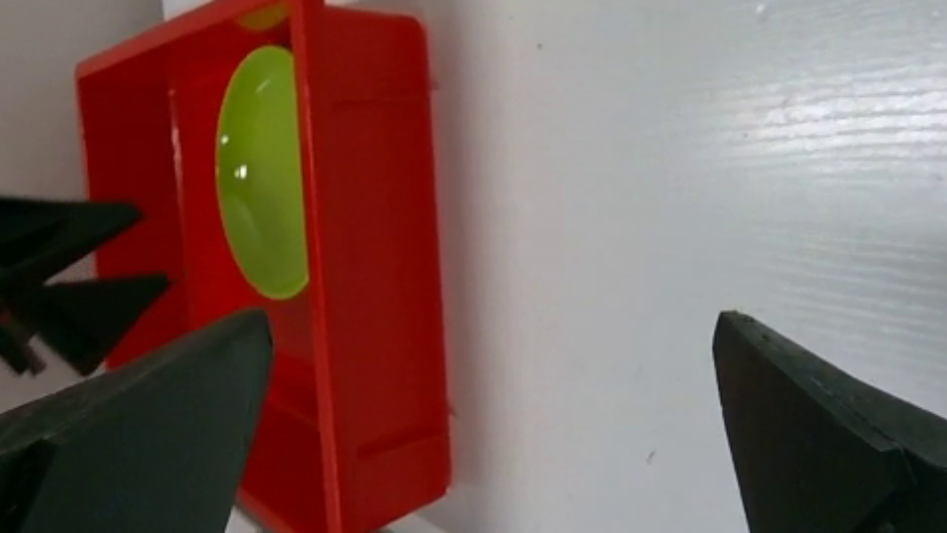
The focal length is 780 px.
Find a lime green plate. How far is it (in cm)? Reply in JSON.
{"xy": [259, 160], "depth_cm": 49.9}
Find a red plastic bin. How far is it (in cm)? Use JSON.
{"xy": [349, 454], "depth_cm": 36.8}
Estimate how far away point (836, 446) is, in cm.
9.2
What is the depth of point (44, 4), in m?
0.696
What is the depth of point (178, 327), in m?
0.715
